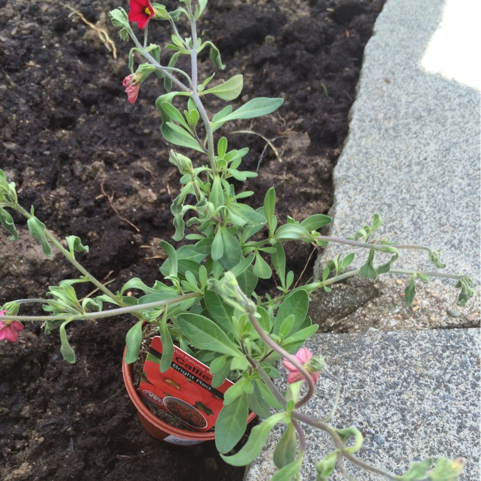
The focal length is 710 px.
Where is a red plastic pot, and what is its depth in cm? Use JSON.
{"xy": [160, 425], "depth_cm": 57.9}
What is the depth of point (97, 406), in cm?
65.4
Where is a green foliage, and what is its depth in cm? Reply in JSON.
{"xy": [231, 423], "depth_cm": 49.0}
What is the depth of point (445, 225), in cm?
72.4
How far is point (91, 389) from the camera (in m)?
0.662
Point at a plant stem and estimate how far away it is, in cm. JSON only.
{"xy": [197, 97], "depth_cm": 52.3}
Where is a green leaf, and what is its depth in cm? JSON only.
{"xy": [254, 441], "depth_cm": 43.8}
